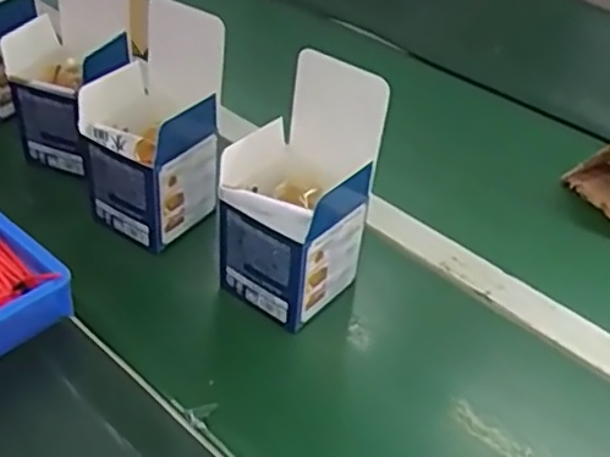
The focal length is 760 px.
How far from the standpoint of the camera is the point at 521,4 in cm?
100.9

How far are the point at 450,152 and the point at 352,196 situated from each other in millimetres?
546

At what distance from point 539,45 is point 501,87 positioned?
0.073 m

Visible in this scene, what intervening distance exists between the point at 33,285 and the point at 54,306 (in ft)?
0.077

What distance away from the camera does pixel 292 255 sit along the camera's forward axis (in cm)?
53.8

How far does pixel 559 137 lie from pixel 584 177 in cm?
31.6

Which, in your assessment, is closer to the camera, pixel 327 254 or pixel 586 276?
pixel 327 254

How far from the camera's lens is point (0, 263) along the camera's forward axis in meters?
0.550

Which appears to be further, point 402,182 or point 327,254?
point 402,182

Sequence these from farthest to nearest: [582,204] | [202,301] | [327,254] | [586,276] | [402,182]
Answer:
[402,182], [586,276], [582,204], [202,301], [327,254]

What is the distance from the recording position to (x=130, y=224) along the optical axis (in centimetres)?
63.7

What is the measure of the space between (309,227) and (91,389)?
7.37 inches

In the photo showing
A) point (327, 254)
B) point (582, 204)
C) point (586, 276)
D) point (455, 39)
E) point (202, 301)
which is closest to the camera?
point (327, 254)

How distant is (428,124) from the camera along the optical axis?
104.3 centimetres

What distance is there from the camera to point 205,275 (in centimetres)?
62.1

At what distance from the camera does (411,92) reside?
1015 millimetres

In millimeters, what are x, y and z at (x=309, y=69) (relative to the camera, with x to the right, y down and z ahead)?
(4, -118, 560)

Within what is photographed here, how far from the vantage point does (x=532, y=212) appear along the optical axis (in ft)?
3.636

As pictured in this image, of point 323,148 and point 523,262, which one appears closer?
point 323,148

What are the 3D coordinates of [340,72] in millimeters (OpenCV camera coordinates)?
(25, -110, 538)

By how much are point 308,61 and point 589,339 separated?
1.019 feet

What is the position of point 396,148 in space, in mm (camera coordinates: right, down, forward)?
(127, -111, 1062)

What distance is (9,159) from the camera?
0.714 metres
